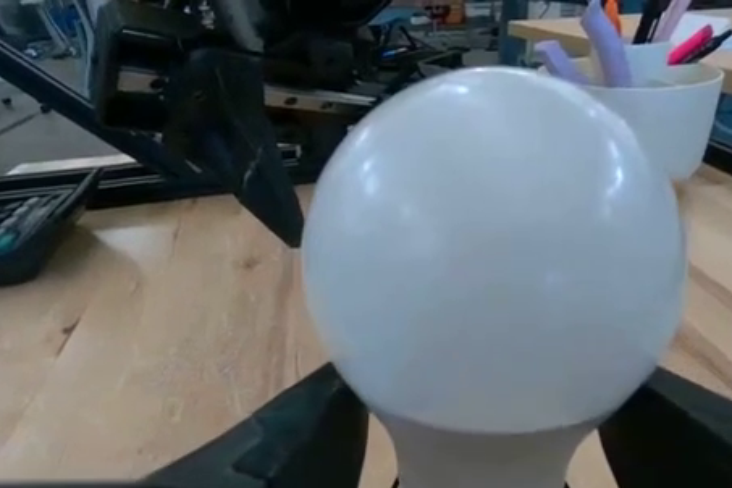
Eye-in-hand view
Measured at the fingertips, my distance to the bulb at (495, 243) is 53 mm.
